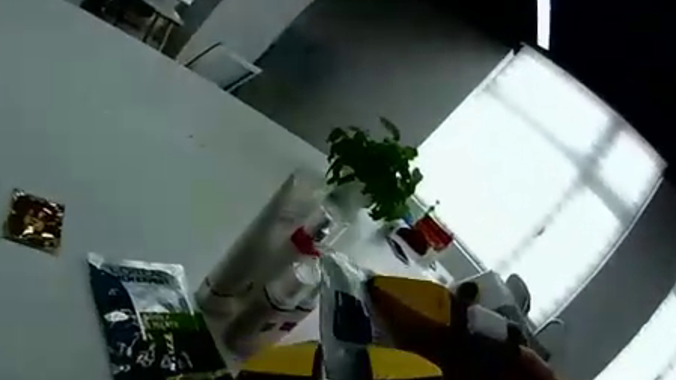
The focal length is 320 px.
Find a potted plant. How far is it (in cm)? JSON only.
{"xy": [371, 174], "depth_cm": 103.9}
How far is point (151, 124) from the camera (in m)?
0.515
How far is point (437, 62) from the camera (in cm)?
271.6
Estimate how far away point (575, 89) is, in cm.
212.1
